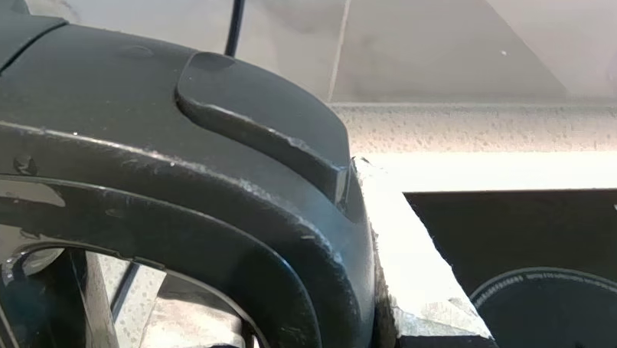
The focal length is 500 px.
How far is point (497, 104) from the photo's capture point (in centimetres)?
48.6

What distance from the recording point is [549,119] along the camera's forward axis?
1.635ft

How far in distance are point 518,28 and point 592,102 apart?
129 millimetres

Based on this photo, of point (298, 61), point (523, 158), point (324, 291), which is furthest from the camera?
point (523, 158)

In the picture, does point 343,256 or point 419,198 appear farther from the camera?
point 419,198

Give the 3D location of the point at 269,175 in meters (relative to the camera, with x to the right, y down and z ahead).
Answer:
(-0.006, 0.000, 0.070)

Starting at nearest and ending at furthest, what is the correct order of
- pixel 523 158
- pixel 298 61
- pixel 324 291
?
pixel 324 291 < pixel 298 61 < pixel 523 158

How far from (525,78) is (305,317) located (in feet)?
1.496

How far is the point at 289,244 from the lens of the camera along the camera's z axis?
69mm

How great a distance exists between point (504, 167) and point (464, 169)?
0.130 feet

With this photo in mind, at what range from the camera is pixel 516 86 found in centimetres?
47.8

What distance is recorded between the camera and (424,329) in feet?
0.255

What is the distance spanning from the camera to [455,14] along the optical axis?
1.377ft

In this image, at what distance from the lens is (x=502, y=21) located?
43.2 cm

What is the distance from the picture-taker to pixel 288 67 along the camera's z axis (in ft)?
1.382

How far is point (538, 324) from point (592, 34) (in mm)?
260

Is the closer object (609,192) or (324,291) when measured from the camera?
(324,291)

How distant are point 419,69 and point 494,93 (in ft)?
0.272

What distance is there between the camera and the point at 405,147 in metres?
0.470

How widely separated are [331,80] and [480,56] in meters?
0.129

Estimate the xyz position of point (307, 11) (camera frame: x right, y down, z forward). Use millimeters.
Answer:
(-2, -126, 395)

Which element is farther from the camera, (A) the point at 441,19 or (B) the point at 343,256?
(A) the point at 441,19

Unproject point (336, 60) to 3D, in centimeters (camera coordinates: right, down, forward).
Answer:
(2.2, -9.4, 42.6)
